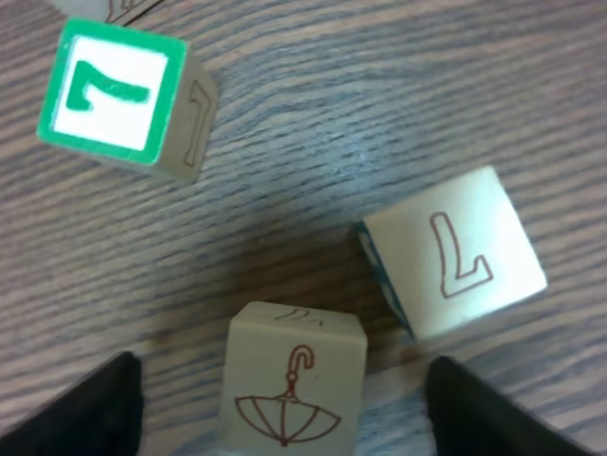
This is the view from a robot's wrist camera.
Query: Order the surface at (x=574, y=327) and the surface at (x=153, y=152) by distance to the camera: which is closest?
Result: surface at (x=153, y=152)
